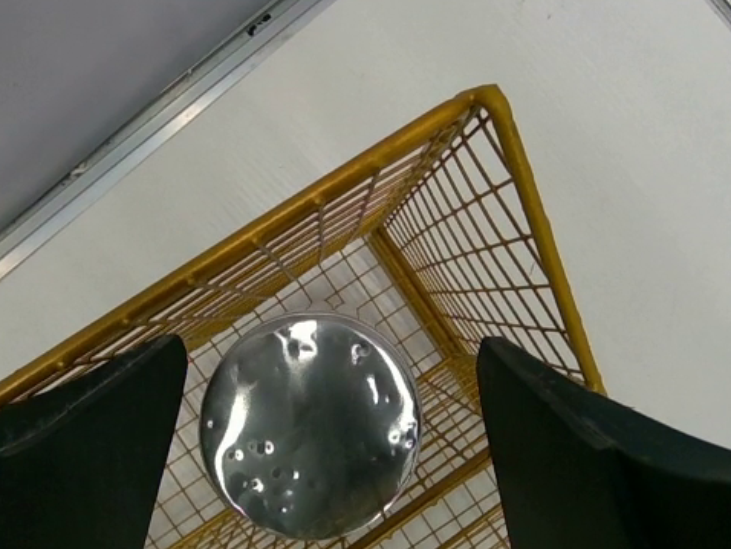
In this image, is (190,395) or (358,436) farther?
(190,395)

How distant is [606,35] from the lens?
1.197 feet

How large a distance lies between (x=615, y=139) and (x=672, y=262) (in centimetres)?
8.1

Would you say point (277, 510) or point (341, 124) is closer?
point (277, 510)

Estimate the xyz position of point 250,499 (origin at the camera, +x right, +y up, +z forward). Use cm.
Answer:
(-2.9, -5.6, 14.8)

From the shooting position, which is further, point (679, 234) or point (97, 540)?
point (679, 234)

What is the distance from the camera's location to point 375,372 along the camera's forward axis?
6.11 inches

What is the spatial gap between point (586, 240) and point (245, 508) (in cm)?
27.3

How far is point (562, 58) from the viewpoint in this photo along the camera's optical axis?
361 millimetres

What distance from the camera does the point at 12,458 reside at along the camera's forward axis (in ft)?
0.248

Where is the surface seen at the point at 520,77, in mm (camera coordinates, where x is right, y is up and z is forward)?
(93, 118, 358)

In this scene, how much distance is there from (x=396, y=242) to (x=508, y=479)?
0.219 meters

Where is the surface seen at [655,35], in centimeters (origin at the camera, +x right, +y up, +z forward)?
(17.7, 14.6, 36.7)

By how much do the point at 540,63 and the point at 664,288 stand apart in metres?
0.153

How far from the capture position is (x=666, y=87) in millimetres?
366

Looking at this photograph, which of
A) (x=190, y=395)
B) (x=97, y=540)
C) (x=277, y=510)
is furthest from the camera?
(x=190, y=395)

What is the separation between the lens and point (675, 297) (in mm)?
357

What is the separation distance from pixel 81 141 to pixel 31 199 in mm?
51

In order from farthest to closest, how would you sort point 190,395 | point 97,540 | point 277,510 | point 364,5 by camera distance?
point 364,5 > point 190,395 > point 277,510 > point 97,540

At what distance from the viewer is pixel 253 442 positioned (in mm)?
149

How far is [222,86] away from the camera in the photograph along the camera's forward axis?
0.350 m

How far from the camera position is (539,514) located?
0.342ft

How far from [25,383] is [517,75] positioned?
0.323 meters
